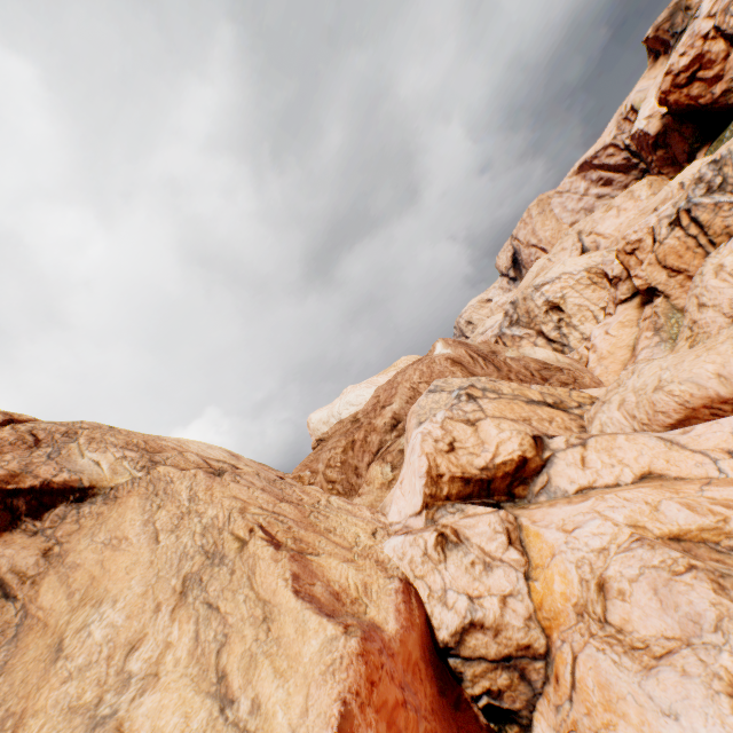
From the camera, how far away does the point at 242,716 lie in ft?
19.7

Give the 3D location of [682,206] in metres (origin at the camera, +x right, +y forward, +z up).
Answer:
(22.28, 25.88, 11.28)

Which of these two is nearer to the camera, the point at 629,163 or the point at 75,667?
the point at 75,667

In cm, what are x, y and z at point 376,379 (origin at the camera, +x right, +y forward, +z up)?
(100, 3756, -135)

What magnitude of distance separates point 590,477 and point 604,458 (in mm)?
789

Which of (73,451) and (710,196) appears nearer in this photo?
(73,451)

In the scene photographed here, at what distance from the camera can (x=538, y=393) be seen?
1711 centimetres

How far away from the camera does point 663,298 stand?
2770 cm

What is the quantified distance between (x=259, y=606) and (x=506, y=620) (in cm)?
623

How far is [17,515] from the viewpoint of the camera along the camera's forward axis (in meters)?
11.4

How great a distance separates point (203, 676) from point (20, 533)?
27.5ft

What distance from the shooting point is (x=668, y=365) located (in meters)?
12.5

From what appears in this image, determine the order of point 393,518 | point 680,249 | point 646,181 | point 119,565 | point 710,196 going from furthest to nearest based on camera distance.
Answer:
point 646,181, point 680,249, point 710,196, point 393,518, point 119,565

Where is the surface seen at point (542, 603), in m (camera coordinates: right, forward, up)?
(4.47, 9.31, -6.01)

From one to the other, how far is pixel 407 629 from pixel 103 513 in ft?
33.6

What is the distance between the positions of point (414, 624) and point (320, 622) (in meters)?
3.70

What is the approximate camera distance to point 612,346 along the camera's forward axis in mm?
31500

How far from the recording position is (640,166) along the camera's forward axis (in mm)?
73250

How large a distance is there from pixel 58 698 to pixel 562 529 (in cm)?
1152

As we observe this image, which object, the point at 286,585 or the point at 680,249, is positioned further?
the point at 680,249

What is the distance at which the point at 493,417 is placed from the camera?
47.7 ft

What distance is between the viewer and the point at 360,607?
29.6 feet

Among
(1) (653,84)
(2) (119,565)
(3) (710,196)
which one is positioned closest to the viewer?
(2) (119,565)
